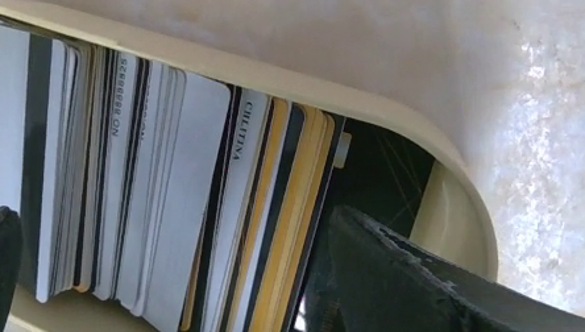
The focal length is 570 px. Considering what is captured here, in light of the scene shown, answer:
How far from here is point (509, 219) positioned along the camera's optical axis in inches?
7.25

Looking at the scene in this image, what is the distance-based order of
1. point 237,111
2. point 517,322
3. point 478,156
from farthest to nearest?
point 478,156, point 237,111, point 517,322

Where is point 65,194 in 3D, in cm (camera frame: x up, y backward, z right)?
(-0.9, -16.7, -7.0)

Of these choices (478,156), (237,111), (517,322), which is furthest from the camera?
(478,156)

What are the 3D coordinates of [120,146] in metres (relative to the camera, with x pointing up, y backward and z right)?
(0.006, -0.167, -0.052)

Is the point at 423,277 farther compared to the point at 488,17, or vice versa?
the point at 488,17

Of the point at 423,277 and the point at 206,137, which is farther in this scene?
the point at 206,137

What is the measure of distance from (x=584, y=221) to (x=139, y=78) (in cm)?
13.4

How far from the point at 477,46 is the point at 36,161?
0.14 metres

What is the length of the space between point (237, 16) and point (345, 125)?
0.171 ft

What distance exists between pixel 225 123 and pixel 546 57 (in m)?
0.09

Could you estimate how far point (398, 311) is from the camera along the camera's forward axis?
10.9 cm

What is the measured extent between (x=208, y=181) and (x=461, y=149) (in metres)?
0.08

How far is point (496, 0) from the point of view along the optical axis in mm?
169

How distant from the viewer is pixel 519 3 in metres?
0.17

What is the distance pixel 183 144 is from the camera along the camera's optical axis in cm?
16.4

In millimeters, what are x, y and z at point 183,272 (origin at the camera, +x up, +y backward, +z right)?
(-33, -174, -34)

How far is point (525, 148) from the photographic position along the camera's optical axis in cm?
17.7

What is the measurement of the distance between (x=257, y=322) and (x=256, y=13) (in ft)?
0.32

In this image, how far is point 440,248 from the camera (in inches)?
6.63

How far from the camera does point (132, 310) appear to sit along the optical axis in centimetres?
18.4

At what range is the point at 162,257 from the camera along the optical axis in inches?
6.88

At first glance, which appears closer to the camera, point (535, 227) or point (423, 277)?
point (423, 277)
